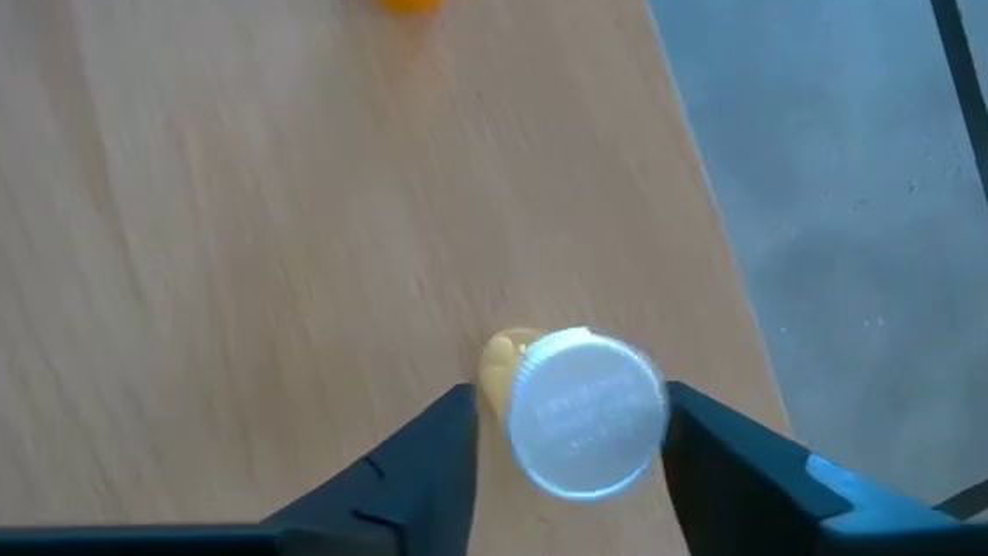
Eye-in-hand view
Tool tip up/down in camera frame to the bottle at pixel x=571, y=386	Up
